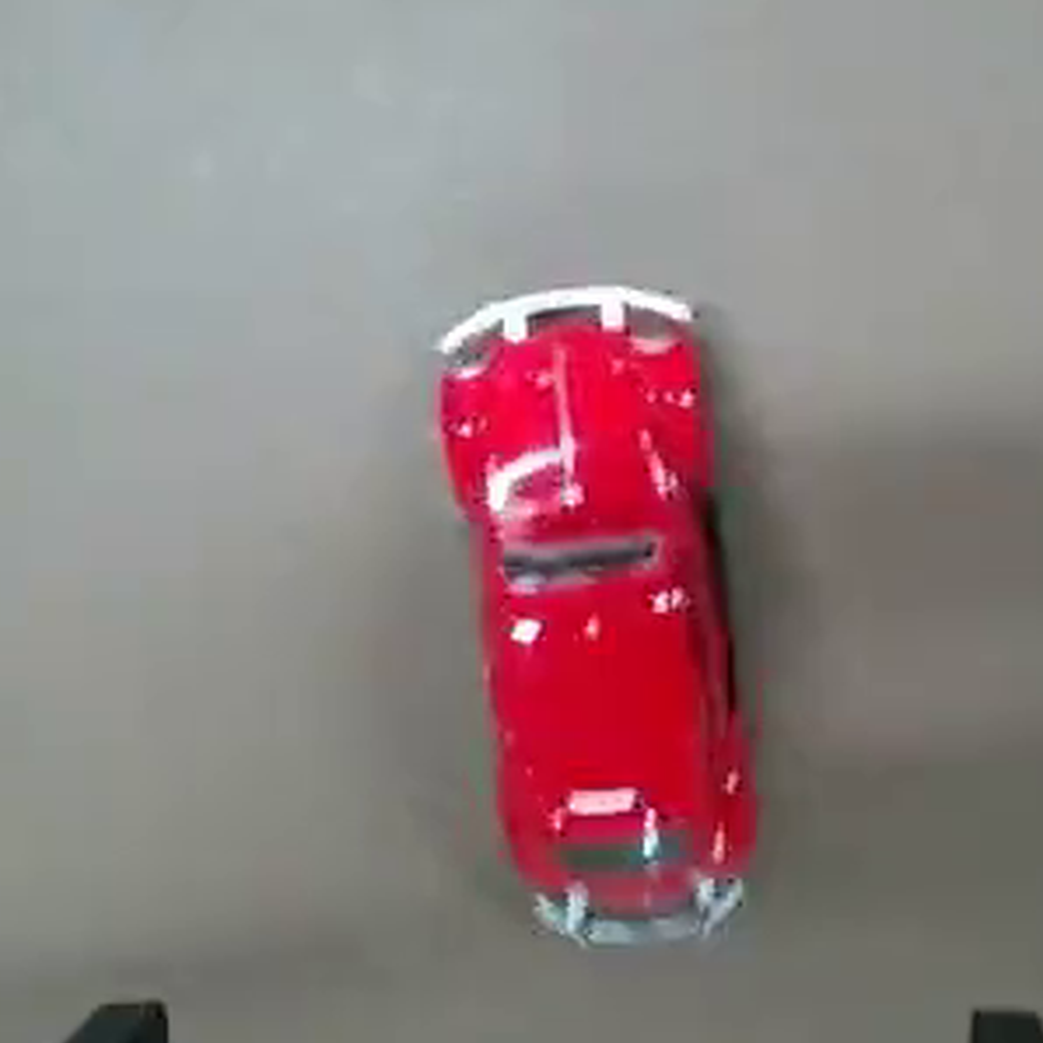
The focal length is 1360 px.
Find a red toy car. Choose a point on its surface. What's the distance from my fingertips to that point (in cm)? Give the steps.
Where the fingertips would meet: at (578, 1030), depth ≈ 15.6 cm
Red toy car: at (579, 439), depth ≈ 21.0 cm
Ahead = object depth - fingertip depth = 21.0 - 15.6 = 5.4 cm
Right of the fingertips ≈ -0.3 cm
Down from the fingertips ≈ -7.4 cm
Distance = sqrt(ahead^2 + right^2 + down^2) = sqrt(5.4^2 + (-0.3)^2 + (-7.4)^2) = 9.2 cm
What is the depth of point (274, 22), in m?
0.23
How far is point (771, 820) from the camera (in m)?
0.25
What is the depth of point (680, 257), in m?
0.23
